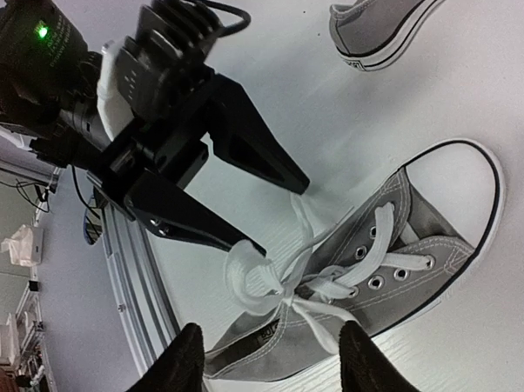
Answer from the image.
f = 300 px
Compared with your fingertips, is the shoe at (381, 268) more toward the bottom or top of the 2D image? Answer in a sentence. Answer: The shoe at (381, 268) is closer to the top edge than the fingertips.
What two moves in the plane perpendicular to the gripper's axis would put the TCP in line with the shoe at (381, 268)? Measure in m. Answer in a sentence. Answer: The in-plane displacement from the gripper axis to the shoe at (381, 268) amounts to 0.063 metres right and 0.031 metres down.
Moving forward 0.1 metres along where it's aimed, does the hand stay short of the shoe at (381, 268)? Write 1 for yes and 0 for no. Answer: 0
